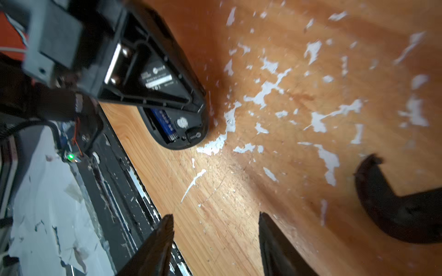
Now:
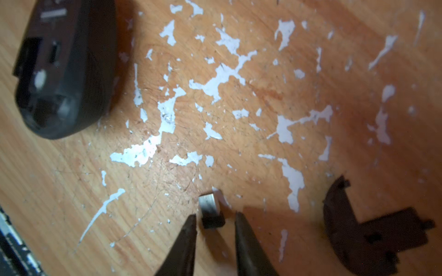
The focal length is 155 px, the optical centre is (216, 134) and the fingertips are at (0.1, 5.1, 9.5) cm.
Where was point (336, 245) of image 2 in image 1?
[371, 211]
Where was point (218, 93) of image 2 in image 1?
[264, 102]
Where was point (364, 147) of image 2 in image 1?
[397, 130]
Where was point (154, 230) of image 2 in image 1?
[225, 196]
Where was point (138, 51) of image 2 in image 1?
[210, 83]
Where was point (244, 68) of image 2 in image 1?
[282, 82]
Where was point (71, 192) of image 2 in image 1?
[175, 172]
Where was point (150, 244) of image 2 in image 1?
[222, 206]
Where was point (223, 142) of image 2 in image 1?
[270, 135]
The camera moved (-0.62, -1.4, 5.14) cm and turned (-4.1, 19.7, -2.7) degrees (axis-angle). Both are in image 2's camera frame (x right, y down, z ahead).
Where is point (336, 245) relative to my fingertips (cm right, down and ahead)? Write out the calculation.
In image 1: (371, 211)
Lens distortion: small
Corrected for the turn = (371, 211) rotated by (4.1, -19.7, 2.7) degrees = (284, 187)
Disparity in y = 187 − 245 = -58 px
Pixels from centre = 187 − 134 = 53 px
Depth = (focal length × move down − pixels from centre × move ahead) / disparity = (155 × (-1.4) − 53 × 5.14) / (-58) = (-217 − 272.42) / (-58) = -489.42 / (-58) = 8.4 cm
Right of the camera ≈ 6.5 cm
Down from the camera ≈ 5.6 cm
From the fingertips = (right, down, depth) − fingertips = (6.5, 5.6, 8.4) − (0.1, 5.1, 9.5) = (6.4, 0.5, -1.1) cm
Between the fingers? no
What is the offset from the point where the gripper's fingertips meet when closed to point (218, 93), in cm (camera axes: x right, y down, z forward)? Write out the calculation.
In image 1: (264, 102)
Lens distortion: small
Corrected for the turn = (264, 102) rotated by (4.1, -19.7, 2.7) degrees = (211, 93)
Disparity in x = 211 − 218 = -7 px, too small to triangulate
Depth ≈ 10.5 cm
Right of the camera ≈ 0.2 cm
Down from the camera ≈ -2.6 cm
From the fingertips = (right, down, depth) − fingertips = (0.2, -2.6, 10.5) − (0.1, 5.1, 9.5) = (0.1, -7.7, 1.0) cm
Between the fingers? no
